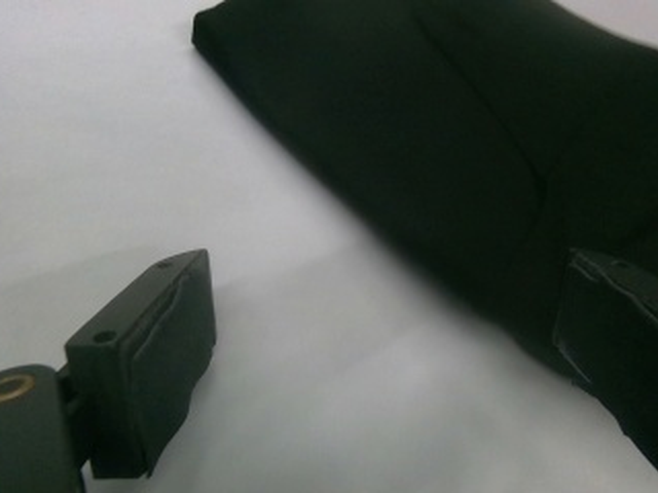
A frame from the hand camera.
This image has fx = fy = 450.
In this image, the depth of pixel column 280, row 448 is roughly 10.2 centimeters.
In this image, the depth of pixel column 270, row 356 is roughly 11.0 centimeters.
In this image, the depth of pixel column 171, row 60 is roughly 13.7 centimeters.
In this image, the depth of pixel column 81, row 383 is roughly 6.2 centimeters.
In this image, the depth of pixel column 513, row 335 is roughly 12.0 centimeters.
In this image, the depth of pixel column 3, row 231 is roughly 10.3 centimeters.
